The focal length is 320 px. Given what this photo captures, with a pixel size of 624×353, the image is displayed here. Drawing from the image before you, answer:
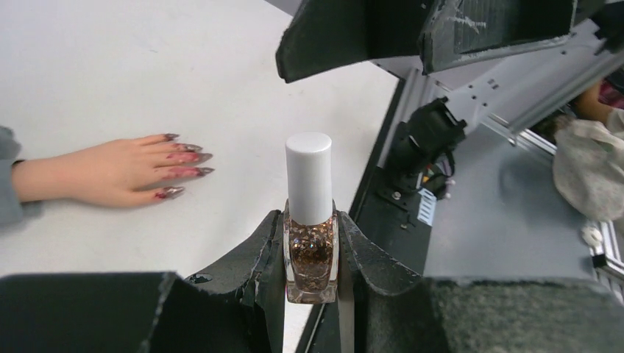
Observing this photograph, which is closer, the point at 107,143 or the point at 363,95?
the point at 107,143

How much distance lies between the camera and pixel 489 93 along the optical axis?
1.557ft

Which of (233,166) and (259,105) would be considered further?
(259,105)

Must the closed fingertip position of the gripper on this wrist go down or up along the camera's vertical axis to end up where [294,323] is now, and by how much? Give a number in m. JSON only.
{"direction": "down", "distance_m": 0.165}

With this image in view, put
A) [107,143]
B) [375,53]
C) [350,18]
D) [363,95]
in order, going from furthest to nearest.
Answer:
[363,95], [107,143], [375,53], [350,18]

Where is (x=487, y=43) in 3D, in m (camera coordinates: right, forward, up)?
(0.065, 0.119, 0.051)

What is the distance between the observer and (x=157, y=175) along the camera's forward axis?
0.405m

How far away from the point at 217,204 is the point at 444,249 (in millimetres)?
383

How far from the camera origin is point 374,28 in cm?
19.1

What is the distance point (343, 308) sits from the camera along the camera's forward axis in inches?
4.28

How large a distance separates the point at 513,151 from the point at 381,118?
357 millimetres

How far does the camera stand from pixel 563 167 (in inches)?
28.92

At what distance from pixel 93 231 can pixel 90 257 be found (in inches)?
1.23

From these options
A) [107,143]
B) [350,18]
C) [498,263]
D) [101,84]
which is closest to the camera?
[350,18]

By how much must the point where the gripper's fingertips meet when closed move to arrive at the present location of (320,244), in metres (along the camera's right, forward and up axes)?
(0.003, -0.036, -0.005)

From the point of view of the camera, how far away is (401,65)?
0.744 metres

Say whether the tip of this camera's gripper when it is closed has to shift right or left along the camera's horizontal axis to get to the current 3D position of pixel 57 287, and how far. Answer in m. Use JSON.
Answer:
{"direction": "left", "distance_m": 0.025}

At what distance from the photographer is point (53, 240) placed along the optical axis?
360 mm

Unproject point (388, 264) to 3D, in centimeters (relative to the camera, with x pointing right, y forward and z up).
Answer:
(2.0, 8.6, -2.3)

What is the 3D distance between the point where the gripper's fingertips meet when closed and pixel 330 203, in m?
0.035

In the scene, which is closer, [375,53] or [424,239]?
[375,53]

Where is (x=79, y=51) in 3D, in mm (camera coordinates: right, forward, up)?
(-366, 489, 199)

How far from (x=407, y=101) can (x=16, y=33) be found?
0.678 meters

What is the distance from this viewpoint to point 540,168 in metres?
0.759

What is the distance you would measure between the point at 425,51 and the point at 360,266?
2.79 inches

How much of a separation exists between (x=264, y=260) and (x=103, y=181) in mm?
367

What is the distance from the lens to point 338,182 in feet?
1.756
